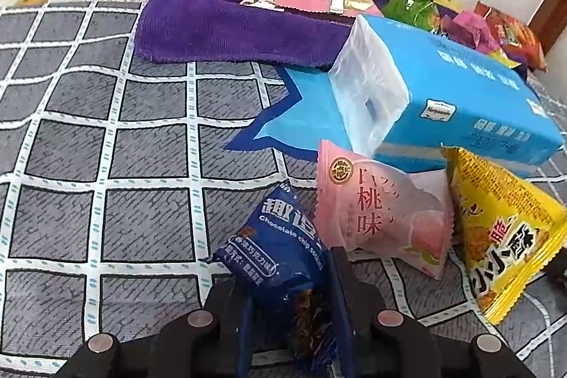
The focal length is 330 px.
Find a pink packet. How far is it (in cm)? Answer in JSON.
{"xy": [377, 208], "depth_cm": 13.1}
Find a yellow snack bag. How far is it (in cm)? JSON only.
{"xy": [514, 227], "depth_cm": 12.2}
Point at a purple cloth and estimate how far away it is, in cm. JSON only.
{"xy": [193, 19], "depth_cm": 18.1}
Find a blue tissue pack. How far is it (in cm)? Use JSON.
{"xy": [413, 91], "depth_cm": 13.8}
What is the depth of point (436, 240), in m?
0.135
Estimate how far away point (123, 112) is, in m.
0.154
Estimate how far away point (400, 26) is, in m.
0.179
